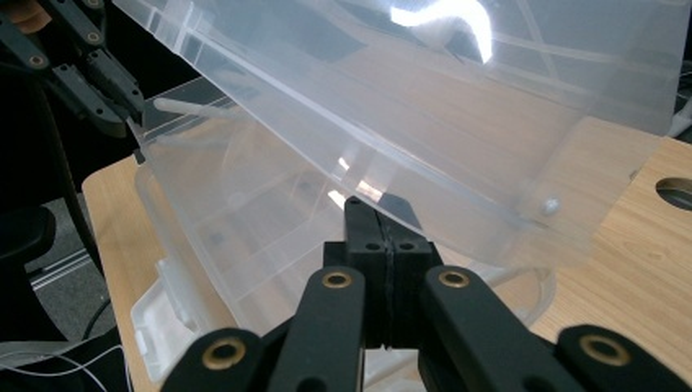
The point at [164, 355] sits deeper in the scene than the point at [79, 97], by 0.050 meters.
The Euclidean distance from the point at [439, 312] to the point at [54, 366] measures 0.459 meters.
From the viewpoint of this photo, the point at [77, 84] is 0.186 meters away.
From the viewpoint of this photo, the point at [439, 312] is 0.062 meters away.
From where the picture was taken, the point at [320, 316] is about 0.060 meters away.
Measured from the camera, the point at [54, 366] is 0.360 meters away.
From where the picture was taken, the point at [129, 371] is about 0.299 meters away.
